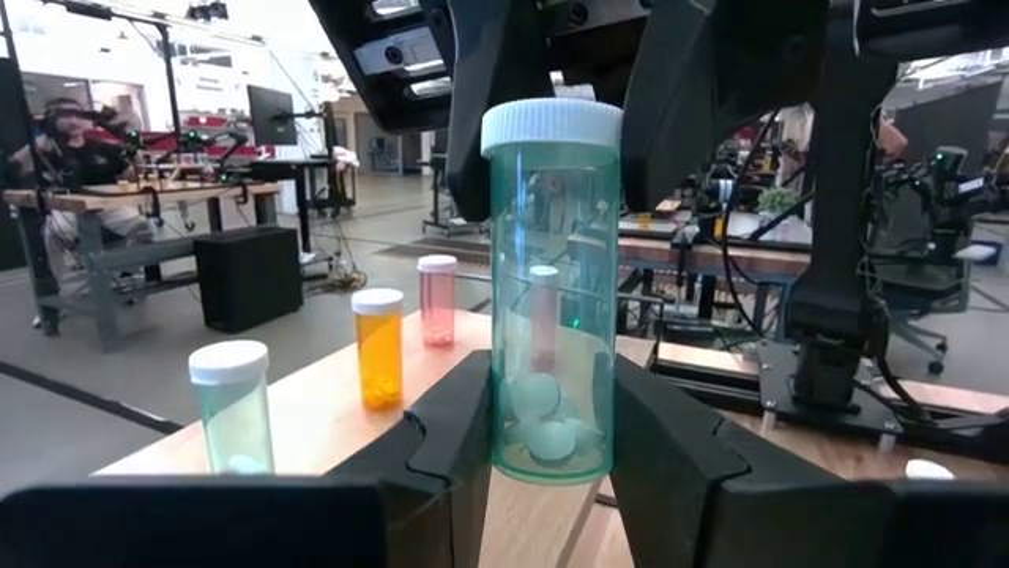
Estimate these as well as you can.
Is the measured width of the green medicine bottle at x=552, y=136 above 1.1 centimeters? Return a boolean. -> True
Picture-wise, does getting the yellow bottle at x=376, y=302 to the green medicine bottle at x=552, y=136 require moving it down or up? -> Up.
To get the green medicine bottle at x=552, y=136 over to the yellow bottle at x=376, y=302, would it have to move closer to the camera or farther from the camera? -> Farther.
